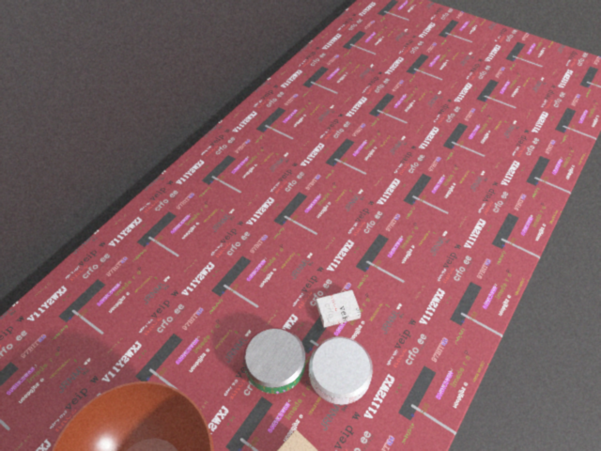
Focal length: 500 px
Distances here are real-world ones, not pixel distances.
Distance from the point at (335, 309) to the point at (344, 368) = 9.8 centimetres
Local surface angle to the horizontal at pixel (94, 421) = 68°
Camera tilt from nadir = 36°
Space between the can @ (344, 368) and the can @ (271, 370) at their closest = 0.7 centimetres
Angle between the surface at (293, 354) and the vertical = 90°
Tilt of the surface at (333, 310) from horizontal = 0°
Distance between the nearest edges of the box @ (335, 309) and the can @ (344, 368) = 3.1 centimetres
